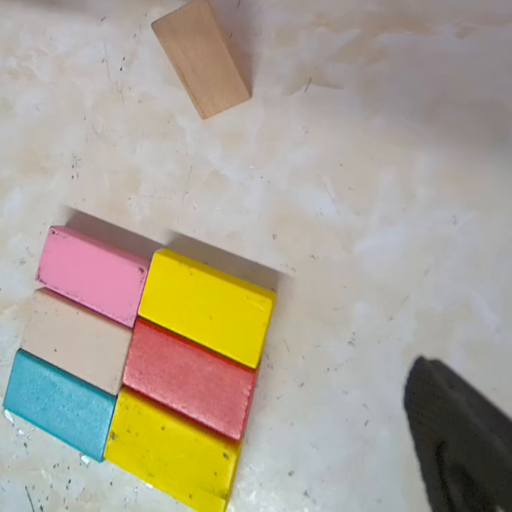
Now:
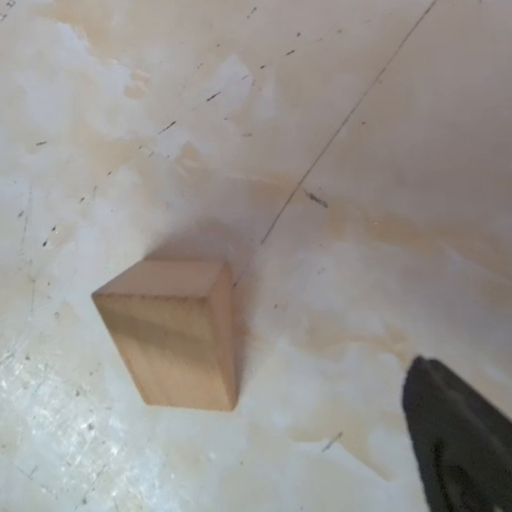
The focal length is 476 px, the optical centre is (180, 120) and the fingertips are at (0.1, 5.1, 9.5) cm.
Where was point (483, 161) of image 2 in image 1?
out of view
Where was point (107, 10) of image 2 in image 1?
out of view
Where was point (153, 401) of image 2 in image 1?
[206, 115]
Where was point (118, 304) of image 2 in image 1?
[165, 23]
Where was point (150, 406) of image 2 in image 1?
[205, 120]
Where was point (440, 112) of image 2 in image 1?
out of view
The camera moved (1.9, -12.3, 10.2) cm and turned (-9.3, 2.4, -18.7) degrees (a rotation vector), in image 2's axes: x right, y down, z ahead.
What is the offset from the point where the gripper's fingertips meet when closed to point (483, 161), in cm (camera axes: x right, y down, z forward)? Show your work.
In image 1: out of view, so can't triangulate
Depth by eye ≈ 13.7 cm
Right of the camera = (x - centre x) * depth / focal length = (483 - 180) * 13.7 / 476 = 8.7 cm
Down from the camera = (y - centre y) * depth / focal length = (161 - 120) * 13.7 / 476 = 1.2 cm
From the fingertips = (right, down, depth) - fingertips = (8.7, 1.2, 13.7) - (0.1, 5.1, 9.5) = (8.6, -3.9, 4.2) cm
Between the fingers? no
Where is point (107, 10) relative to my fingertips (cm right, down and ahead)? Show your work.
In image 1: out of view, so can't triangulate
Depth by eye ≈ 16.7 cm
Right of the camera ≈ -2.5 cm
Down from the camera ≈ -3.6 cm
From the fingertips = (right, down, depth) - fingertips = (-2.5, -3.6, 16.7) - (0.1, 5.1, 9.5) = (-2.6, -8.7, 7.2) cm
Between the fingers? no
